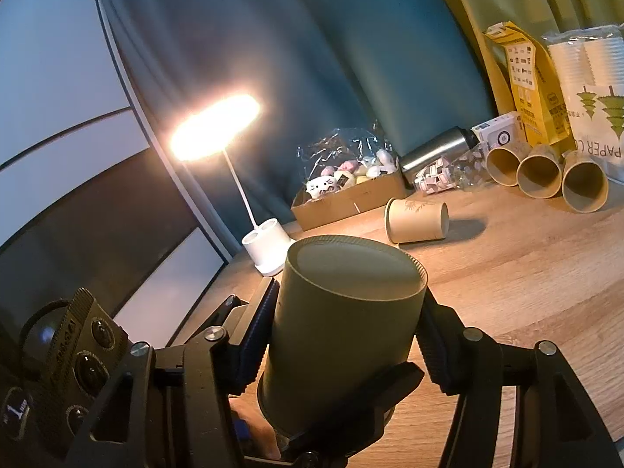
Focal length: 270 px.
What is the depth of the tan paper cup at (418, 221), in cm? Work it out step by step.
Physical size ≈ 9.5 cm
Endpoints: (384, 221), (448, 221)
Size in pixels = 448 − 384 = 64 px
Distance from the camera = focal length × physical size / size in pixels = 270 × 9.5 / 64 = 40.1 cm
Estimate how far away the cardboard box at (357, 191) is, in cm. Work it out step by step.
Physical size ≈ 25.2 cm
Endpoints: (293, 212), (402, 178)
Size in pixels = √((402 − 293)² + (212 − 178)²) = 114 px
Distance from the camera = focal length × physical size / size in pixels = 270 × 25.2 / 114 = 59.7 cm
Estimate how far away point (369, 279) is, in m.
0.09
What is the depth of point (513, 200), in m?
0.36
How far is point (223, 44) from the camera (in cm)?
49.2
